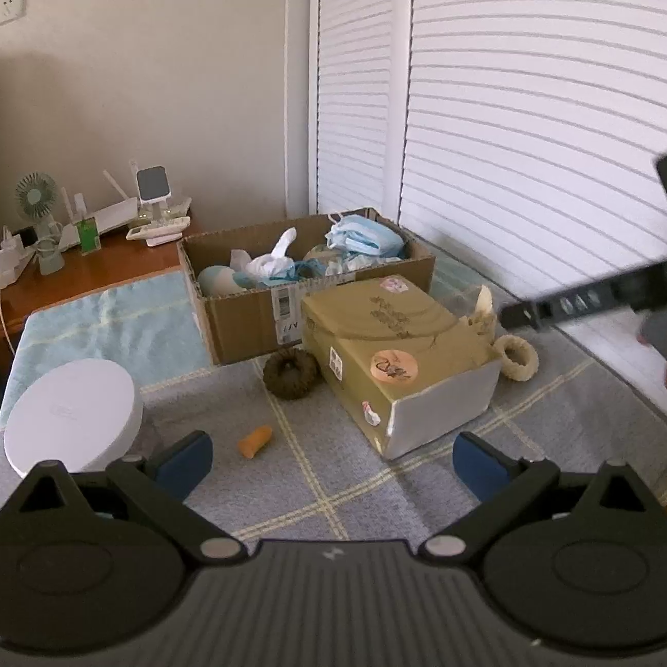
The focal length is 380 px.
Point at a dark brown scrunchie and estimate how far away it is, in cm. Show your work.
Pixel: (290, 371)
Opposite edges: (264, 365), (315, 382)
Span in the image = √((315 − 264)² + (382 − 365)²) = 54 px
Physical span ≈ 4.4 cm
Distance = focal length × physical span ÷ span in the image = 380 × 4.4 ÷ 54 = 31.0 cm
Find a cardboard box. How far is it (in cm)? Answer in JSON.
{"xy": [409, 371], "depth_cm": 23.0}
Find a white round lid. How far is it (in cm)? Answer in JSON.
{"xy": [79, 415], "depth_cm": 18.3}
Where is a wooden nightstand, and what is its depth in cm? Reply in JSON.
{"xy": [121, 260], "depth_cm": 63.2}
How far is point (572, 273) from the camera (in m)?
0.354
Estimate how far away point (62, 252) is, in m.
0.685
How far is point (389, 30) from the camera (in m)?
0.496
